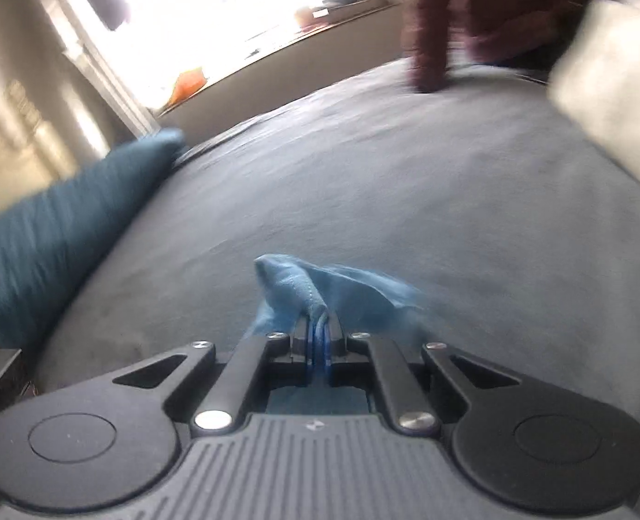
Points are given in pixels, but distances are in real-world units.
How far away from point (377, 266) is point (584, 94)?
34.1cm

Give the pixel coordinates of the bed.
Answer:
(402, 182)

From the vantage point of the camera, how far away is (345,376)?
0.095m

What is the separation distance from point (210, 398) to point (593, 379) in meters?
0.260

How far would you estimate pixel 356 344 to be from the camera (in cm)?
10.1

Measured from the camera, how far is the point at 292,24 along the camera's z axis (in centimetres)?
194.9

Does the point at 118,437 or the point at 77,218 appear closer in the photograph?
the point at 118,437

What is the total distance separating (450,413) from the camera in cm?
6.9

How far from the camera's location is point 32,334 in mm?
610

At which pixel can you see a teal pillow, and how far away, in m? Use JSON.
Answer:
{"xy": [46, 237], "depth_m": 0.721}

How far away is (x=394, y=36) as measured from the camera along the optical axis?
1423 mm

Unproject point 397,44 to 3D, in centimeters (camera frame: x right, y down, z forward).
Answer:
(38.7, -105.4, 144.0)

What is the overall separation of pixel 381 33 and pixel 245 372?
5.913 feet

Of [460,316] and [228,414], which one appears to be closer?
[228,414]

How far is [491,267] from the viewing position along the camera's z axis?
1.025 ft

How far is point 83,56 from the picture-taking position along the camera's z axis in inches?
57.20

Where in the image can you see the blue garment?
(295, 285)

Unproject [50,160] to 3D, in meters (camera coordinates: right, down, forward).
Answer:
(-1.401, -0.509, 1.344)

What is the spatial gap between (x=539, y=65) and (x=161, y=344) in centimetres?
86.6

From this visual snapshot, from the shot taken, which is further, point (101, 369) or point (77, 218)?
point (77, 218)
